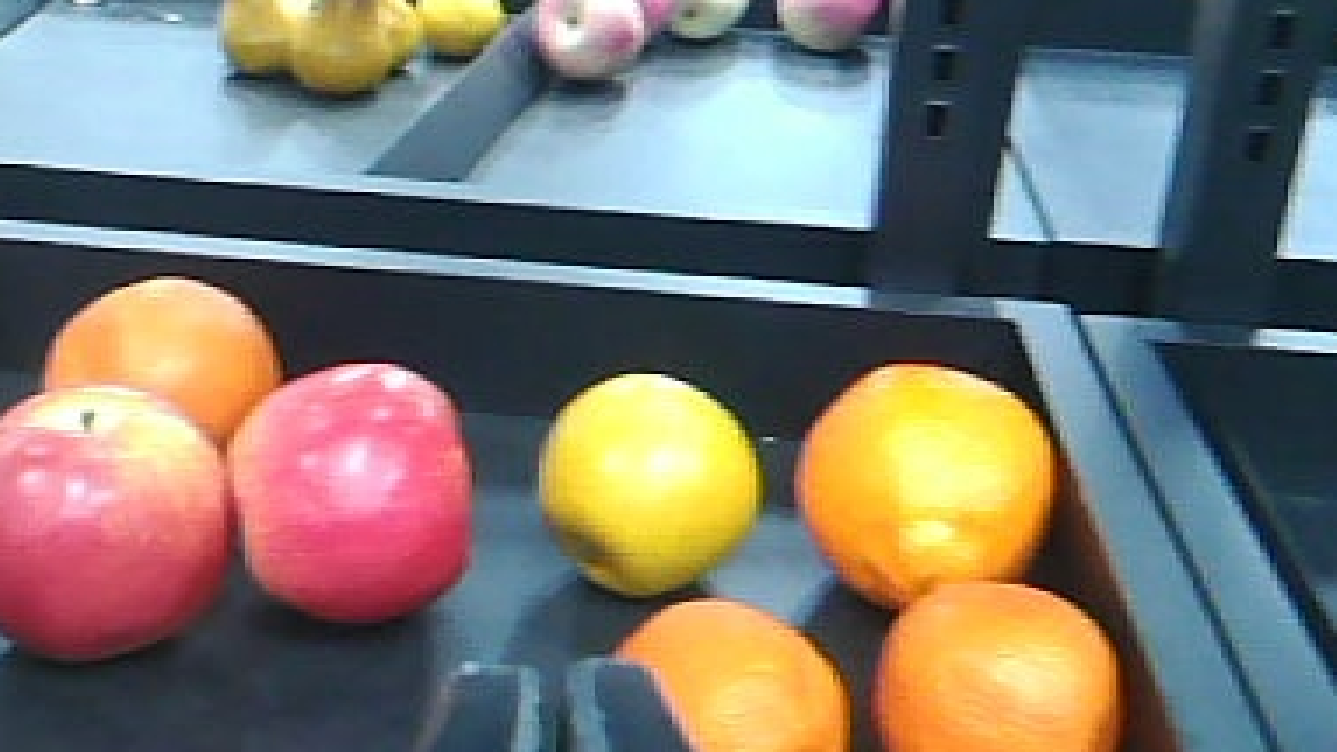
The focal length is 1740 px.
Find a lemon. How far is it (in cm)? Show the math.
Pixel: (645, 484)
Edge pixels: (567, 404), (721, 558)
Size in the image = sqrt((721 - 567)**2 + (558 - 404)**2) = 218 px
Real size ~ 8.1 cm
Depth = focal length * real size / size in the image = 1740 * 8.1 / 218 = 64.7 cm
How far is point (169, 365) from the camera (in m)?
0.68
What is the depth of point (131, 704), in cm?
59.1
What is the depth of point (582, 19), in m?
1.31
